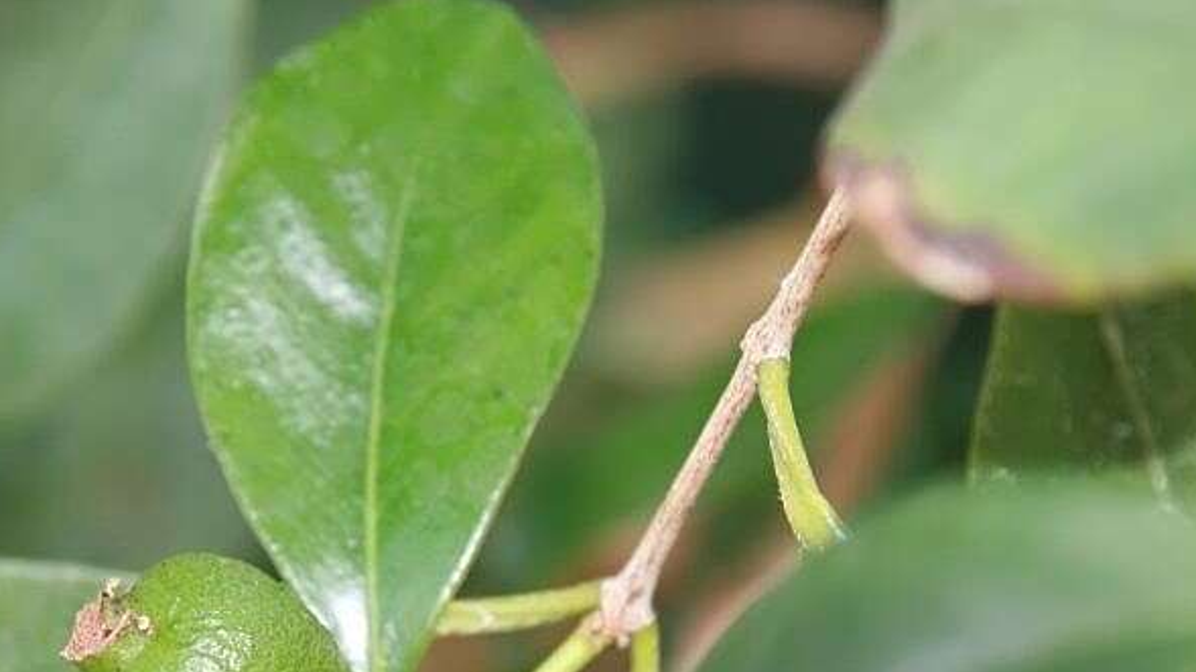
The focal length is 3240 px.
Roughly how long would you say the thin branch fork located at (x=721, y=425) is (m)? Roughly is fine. It measures roughly 0.04 m.
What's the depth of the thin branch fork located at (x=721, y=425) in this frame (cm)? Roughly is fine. 28 cm.
